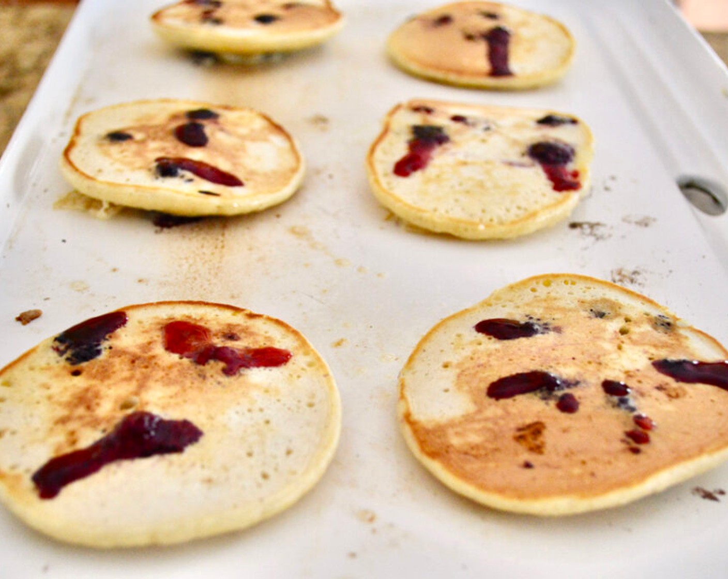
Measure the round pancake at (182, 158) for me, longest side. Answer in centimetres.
9.6cm
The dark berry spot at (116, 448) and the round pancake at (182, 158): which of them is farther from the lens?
the round pancake
